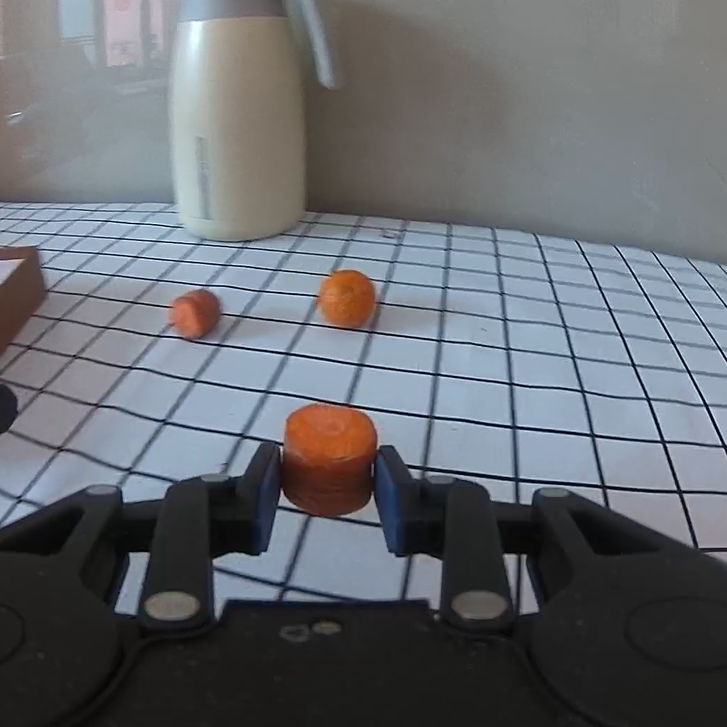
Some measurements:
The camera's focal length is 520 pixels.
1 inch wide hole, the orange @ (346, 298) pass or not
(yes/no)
no
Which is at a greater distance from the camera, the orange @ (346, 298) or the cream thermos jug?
the cream thermos jug
